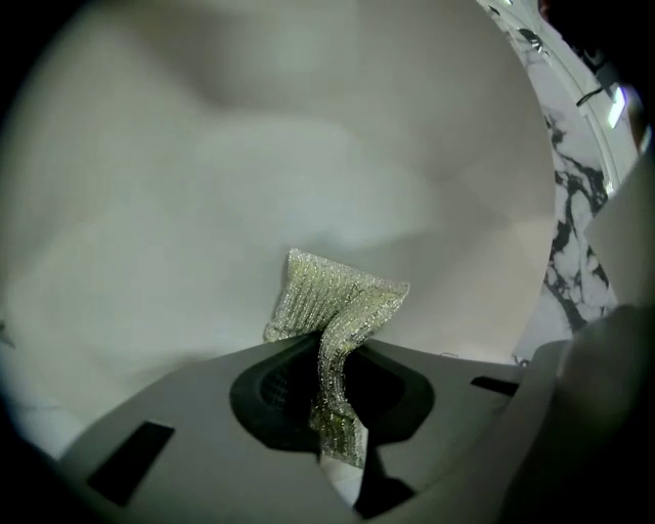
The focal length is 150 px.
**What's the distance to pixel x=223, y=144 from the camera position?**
The depth is 6.8 cm.

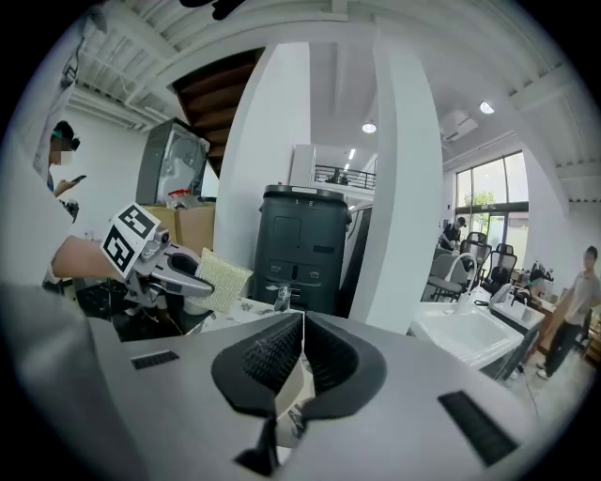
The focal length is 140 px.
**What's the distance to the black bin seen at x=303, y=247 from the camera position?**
The depth is 81.4 cm.

